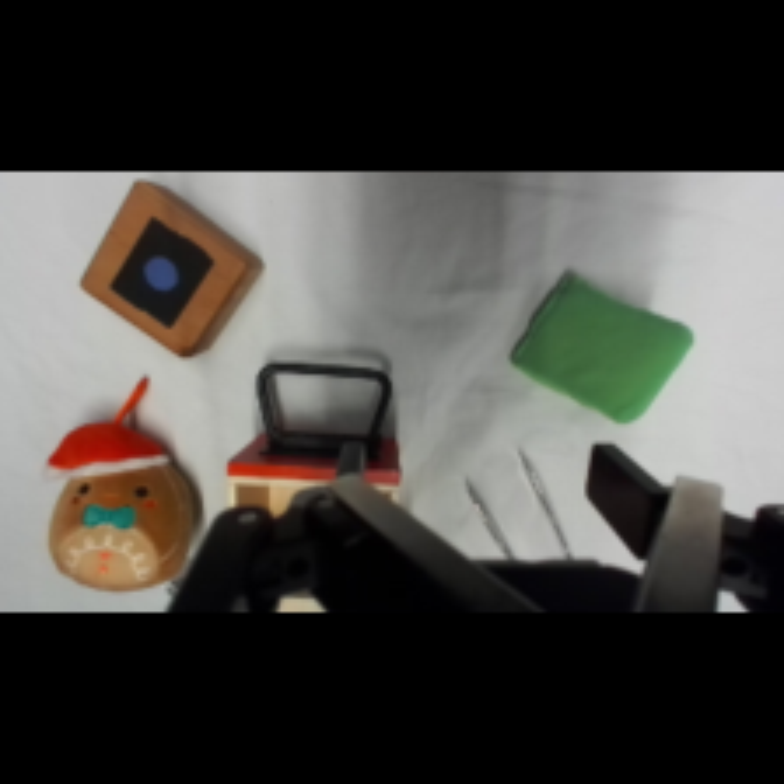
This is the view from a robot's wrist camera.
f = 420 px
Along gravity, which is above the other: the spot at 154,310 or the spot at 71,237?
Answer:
the spot at 154,310
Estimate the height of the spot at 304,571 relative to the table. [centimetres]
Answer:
26.9 cm
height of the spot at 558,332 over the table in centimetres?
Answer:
2.2 cm
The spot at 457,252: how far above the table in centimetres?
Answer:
0.0 cm
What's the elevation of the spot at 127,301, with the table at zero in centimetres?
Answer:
3.9 cm
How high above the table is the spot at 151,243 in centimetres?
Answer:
3.9 cm
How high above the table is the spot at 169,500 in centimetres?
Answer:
4.1 cm
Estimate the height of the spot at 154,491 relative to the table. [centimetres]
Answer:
4.5 cm
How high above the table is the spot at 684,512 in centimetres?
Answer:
27.2 cm
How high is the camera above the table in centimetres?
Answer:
35.9 cm
